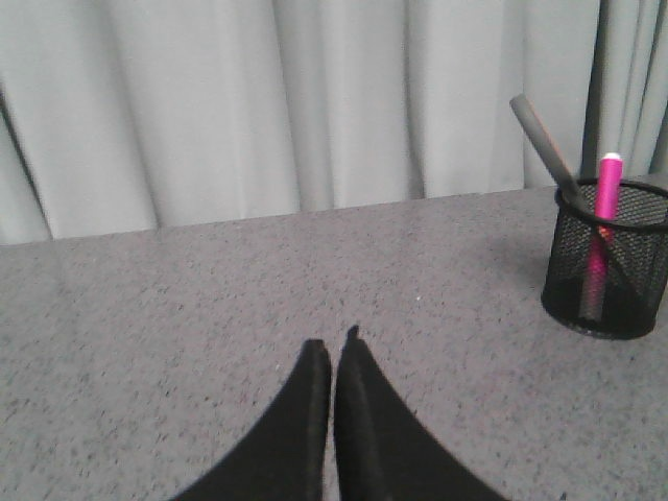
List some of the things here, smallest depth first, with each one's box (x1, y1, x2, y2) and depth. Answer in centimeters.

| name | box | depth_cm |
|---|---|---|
| black mesh pen holder | [542, 180, 668, 339] | 36.0 |
| gray pen | [510, 94, 590, 212] | 36.2 |
| pink marker | [579, 152, 623, 321] | 37.2 |
| white curtain | [0, 0, 668, 243] | 51.3 |

